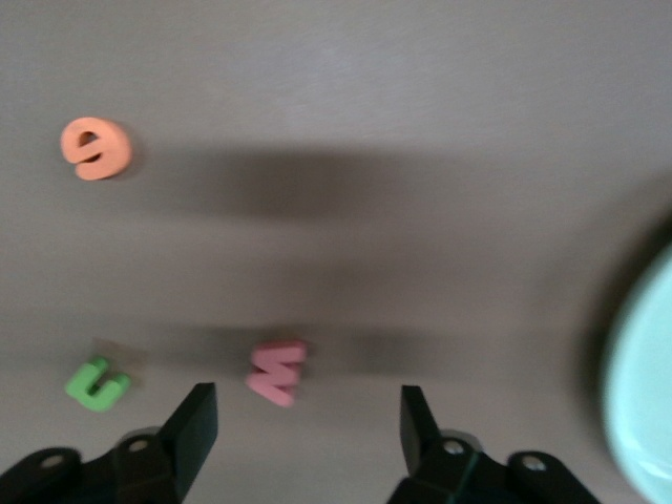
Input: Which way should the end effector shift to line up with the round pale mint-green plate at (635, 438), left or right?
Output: right
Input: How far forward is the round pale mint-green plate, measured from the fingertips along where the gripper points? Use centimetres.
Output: 3.7
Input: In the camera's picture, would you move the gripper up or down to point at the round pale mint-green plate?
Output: down
